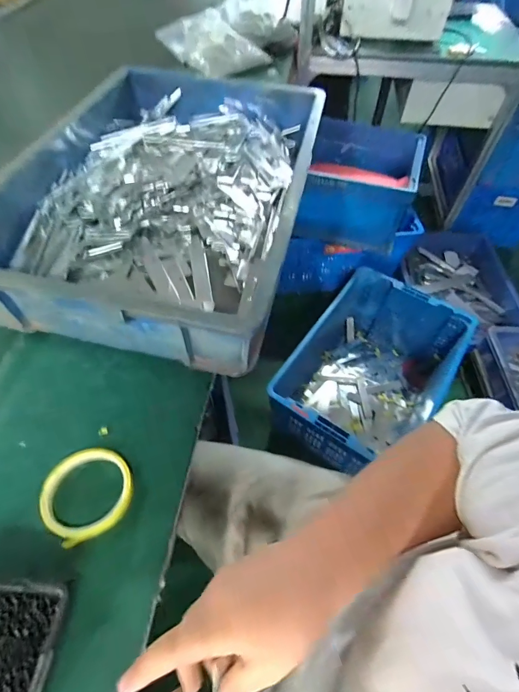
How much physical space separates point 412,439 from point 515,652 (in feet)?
0.586

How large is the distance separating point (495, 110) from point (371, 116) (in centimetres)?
98.8

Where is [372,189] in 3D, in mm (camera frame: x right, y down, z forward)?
(350, -483, 1094)

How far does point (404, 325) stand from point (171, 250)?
96.3 cm

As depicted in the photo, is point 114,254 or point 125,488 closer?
point 125,488

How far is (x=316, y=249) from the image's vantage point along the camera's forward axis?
134.2 cm

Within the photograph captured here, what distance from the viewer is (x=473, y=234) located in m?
1.614

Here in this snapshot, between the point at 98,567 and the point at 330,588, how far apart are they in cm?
23.6

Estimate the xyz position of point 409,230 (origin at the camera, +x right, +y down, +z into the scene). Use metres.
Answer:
(0.589, -0.452, 1.393)

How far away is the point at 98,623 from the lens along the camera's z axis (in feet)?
1.113

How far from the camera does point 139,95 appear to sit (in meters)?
0.747

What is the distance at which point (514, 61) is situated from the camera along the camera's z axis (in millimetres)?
1113

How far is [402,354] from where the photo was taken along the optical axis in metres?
1.340

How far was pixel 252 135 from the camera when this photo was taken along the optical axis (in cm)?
71.1

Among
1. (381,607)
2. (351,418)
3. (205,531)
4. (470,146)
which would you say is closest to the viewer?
(381,607)

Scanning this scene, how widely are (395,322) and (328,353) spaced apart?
0.884 ft

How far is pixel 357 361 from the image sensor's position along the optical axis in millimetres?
1317

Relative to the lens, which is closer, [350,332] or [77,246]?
[77,246]

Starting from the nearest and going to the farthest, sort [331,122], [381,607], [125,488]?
[381,607]
[125,488]
[331,122]

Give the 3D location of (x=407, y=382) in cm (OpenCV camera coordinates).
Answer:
(54.4, 13.4, 130.4)

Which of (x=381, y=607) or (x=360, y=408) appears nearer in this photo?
(x=381, y=607)

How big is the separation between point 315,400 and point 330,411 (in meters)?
0.065

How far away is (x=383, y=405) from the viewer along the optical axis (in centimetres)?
122.4
